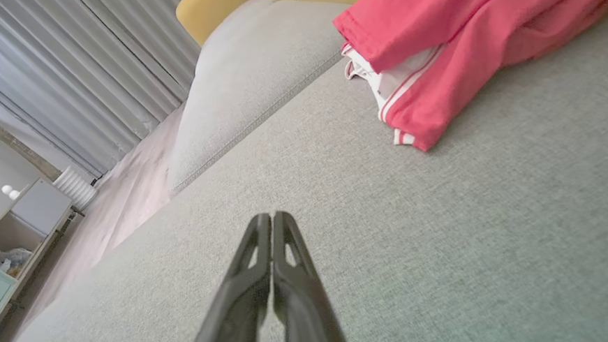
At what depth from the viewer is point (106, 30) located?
3225 millimetres

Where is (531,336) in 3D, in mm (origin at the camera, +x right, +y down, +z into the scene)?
(86, 63, 133)

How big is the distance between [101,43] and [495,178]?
391.6 cm

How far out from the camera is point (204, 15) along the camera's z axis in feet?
8.51

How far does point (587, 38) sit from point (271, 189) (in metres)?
0.22

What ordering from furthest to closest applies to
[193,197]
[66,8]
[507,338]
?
[66,8]
[193,197]
[507,338]

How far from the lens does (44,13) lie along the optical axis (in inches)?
119.64

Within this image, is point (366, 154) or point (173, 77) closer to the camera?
point (366, 154)

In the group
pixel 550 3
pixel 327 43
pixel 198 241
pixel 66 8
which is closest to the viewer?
pixel 550 3

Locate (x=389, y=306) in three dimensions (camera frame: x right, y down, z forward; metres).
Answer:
(0.041, 0.066, 0.167)

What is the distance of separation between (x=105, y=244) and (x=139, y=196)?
0.38 meters

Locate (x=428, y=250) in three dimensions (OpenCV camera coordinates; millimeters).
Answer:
(61, 40, 175)

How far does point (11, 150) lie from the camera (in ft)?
9.69

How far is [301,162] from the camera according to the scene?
0.967 ft

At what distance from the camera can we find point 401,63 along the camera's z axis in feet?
0.81

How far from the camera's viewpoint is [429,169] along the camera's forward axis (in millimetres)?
209

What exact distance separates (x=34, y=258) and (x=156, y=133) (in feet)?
5.30

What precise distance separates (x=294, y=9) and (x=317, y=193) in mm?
921

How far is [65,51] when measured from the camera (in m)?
3.21

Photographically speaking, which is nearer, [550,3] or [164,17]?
[550,3]

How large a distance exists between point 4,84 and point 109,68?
1.06 meters

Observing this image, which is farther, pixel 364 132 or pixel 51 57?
pixel 51 57

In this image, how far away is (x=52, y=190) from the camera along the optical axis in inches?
104.75
